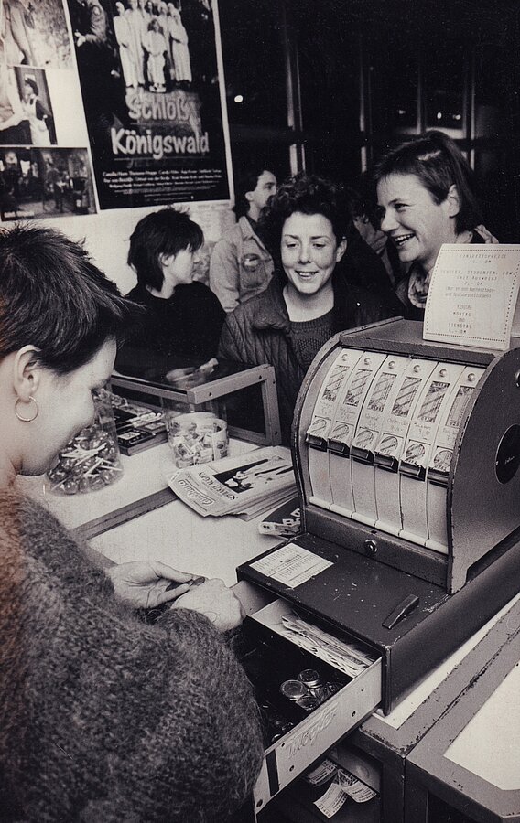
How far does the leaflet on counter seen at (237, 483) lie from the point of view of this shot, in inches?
64.2
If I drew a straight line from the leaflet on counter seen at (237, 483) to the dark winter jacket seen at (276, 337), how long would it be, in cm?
39.0
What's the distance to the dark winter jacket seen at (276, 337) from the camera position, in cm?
182.7
